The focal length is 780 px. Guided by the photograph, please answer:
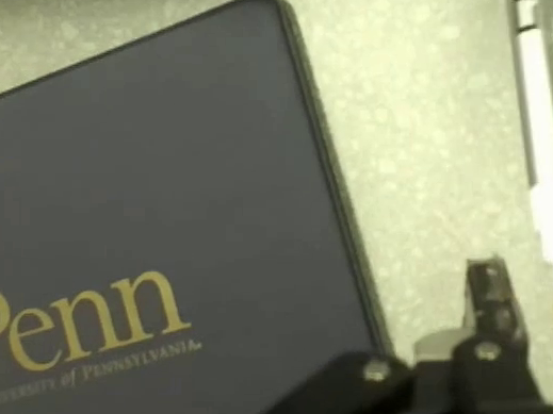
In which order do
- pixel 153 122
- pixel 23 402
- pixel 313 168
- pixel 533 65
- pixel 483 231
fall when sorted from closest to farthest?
pixel 533 65, pixel 483 231, pixel 313 168, pixel 153 122, pixel 23 402

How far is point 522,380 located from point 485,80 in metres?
0.128

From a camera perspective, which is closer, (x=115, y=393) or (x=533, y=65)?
(x=533, y=65)

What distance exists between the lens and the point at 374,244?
0.244 m

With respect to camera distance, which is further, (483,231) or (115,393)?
(115,393)

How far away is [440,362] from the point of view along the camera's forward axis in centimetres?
13.1

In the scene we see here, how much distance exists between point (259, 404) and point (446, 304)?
0.070 meters

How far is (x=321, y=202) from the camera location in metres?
0.245

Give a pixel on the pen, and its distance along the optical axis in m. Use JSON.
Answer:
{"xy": [541, 98], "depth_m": 0.181}

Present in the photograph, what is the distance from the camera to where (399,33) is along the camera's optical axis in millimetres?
235

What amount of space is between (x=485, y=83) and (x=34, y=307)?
0.567 feet

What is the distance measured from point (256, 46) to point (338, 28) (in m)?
0.027

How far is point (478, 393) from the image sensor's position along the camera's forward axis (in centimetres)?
11.1

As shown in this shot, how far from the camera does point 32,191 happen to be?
28.8 centimetres

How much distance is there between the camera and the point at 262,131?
0.252 metres

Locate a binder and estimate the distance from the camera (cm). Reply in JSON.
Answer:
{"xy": [66, 228], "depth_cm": 28.3}

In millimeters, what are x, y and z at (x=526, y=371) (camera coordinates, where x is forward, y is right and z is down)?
(118, 39, 26)

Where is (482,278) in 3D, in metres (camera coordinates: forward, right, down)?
(0.154, 0.042, 0.014)

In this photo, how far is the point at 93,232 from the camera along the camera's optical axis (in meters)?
0.278
